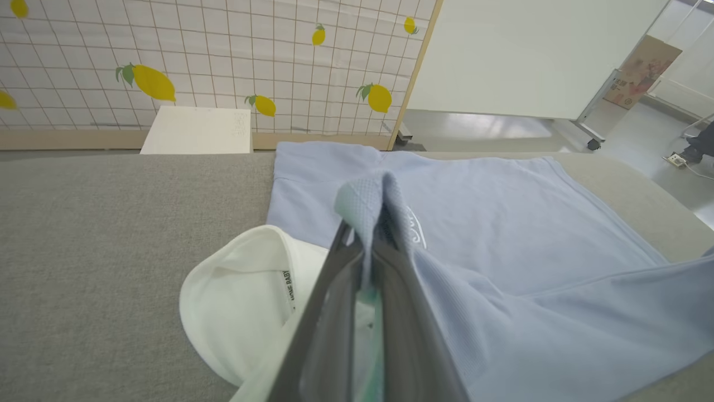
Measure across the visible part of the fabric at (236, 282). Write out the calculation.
Real span ≈ 6.5 cm
Endpoints: (206, 259), (285, 321)
Span in the image = √((285 − 206)² + (321 − 259)²) = 100 px
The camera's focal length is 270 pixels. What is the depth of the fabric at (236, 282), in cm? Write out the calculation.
Distance = focal length × real span ÷ span in the image = 270 × 6.5 ÷ 100 = 17.6 cm
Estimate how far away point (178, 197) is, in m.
0.240
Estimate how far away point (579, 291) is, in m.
0.241
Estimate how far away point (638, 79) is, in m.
1.914
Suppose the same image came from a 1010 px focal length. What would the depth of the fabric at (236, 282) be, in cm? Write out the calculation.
Distance = focal length × real span ÷ span in the image = 1010 × 6.5 ÷ 100 = 65.7 cm
